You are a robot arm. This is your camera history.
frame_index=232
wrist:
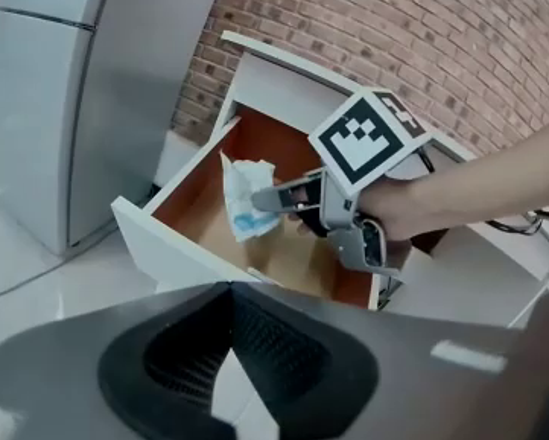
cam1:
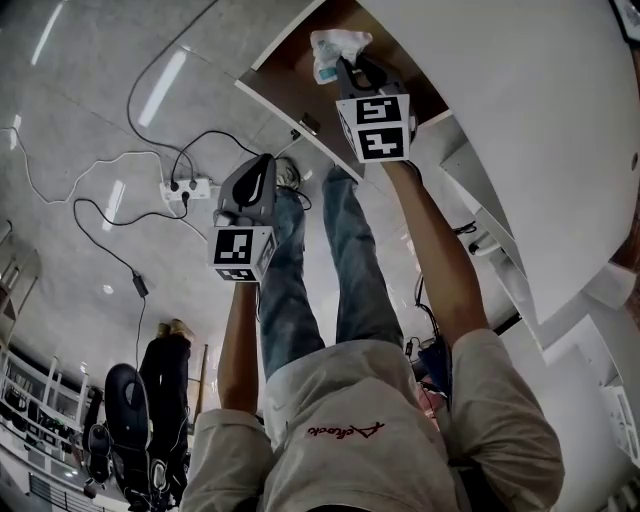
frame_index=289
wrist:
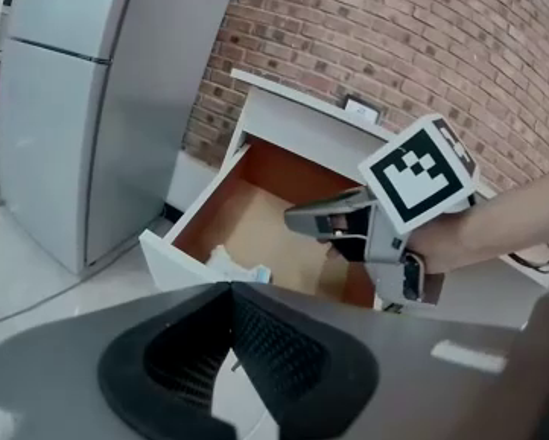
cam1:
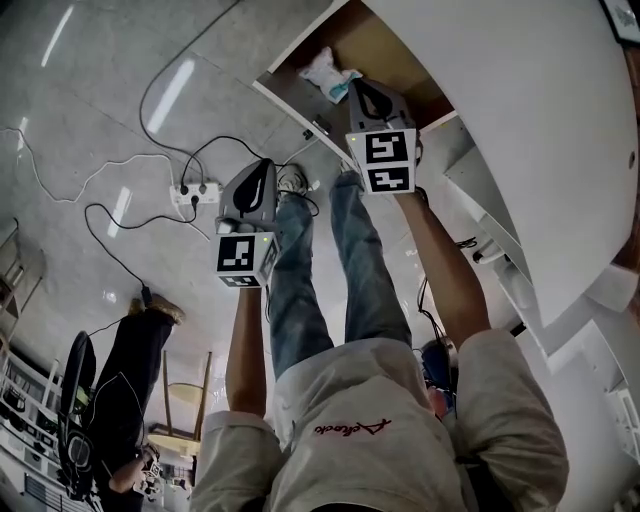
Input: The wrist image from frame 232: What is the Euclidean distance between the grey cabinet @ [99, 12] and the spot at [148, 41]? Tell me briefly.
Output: Straight line: 19.6 cm.
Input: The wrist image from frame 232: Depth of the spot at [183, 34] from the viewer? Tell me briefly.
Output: The camera is 53.8 cm from the spot at [183, 34].
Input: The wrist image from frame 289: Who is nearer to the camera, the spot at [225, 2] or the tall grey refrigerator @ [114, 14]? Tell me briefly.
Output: That would be the tall grey refrigerator @ [114, 14].
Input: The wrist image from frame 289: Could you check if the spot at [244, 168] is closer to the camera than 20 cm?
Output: No.
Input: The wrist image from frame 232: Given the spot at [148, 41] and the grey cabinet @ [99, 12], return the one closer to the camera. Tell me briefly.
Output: The grey cabinet @ [99, 12] sits closer.
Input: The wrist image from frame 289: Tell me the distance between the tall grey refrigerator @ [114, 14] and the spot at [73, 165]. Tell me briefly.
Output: Around 35.0 cm, point to point.
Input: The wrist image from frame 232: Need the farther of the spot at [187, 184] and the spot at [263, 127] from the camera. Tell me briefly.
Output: The farther one is the spot at [263, 127].
